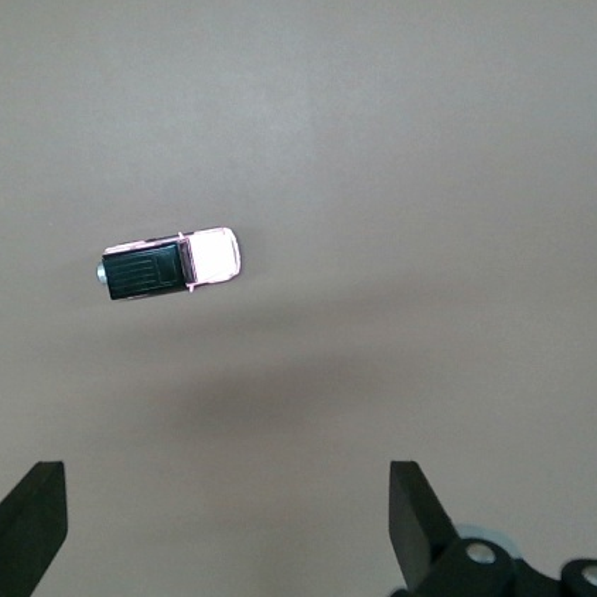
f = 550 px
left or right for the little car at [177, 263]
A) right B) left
B)
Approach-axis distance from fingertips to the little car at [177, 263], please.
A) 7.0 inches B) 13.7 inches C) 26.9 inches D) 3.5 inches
B)
